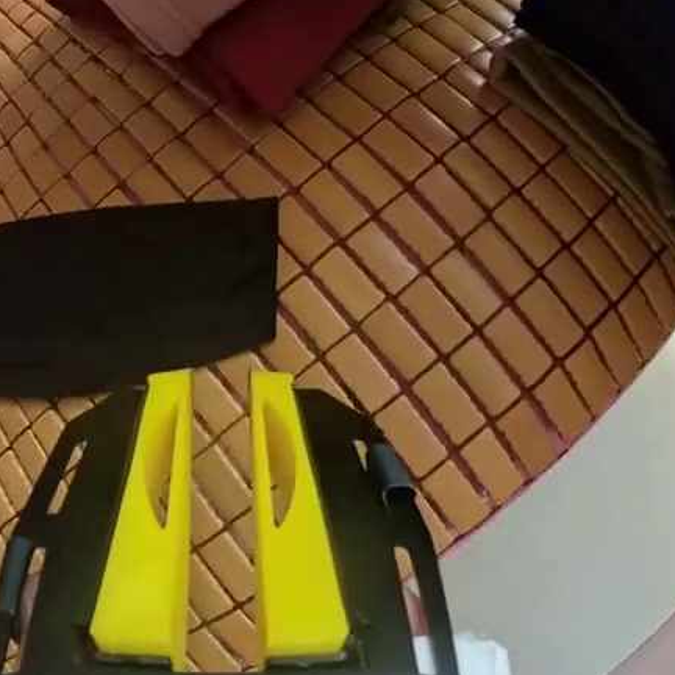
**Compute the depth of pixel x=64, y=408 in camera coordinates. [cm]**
22.9

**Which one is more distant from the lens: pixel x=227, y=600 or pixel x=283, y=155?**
pixel x=283, y=155

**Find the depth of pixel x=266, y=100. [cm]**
21.8

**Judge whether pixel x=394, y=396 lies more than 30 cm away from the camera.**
nope

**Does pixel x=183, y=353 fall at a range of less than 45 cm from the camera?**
yep

